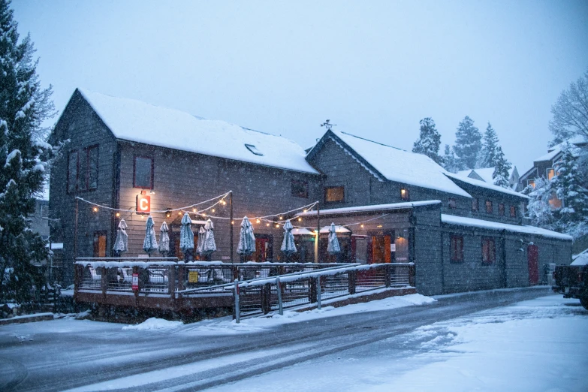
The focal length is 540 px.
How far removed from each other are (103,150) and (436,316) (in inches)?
621

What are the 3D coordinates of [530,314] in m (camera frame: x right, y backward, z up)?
(6.87, -15.70, -3.43)

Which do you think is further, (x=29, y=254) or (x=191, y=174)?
(x=191, y=174)

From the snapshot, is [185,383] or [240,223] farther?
[240,223]

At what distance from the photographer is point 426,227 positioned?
25.9 metres

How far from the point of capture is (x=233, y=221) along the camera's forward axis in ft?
86.6

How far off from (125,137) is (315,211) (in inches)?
452

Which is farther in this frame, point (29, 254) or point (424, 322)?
point (29, 254)

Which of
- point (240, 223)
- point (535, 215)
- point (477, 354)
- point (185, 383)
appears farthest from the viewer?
point (535, 215)

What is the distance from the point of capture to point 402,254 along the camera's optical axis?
82.7 feet

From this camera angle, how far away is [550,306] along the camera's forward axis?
18.2 metres

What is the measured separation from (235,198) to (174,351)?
1610 centimetres

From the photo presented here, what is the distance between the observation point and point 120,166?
22719 millimetres

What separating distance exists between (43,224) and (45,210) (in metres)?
2.57

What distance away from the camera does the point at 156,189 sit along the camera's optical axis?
23812 millimetres

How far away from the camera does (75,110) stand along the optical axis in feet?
84.9

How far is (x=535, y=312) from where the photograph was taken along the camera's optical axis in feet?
53.4

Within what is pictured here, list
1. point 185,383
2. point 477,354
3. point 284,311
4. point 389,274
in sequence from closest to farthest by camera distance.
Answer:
1. point 185,383
2. point 477,354
3. point 284,311
4. point 389,274

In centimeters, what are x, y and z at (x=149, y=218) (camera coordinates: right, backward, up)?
(-568, -2120, -90)

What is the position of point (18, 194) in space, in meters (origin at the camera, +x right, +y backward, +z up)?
(-9.90, -19.42, 0.07)

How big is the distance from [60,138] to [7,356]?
17.1 meters

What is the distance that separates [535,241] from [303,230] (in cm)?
1743

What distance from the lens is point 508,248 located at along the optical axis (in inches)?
1296
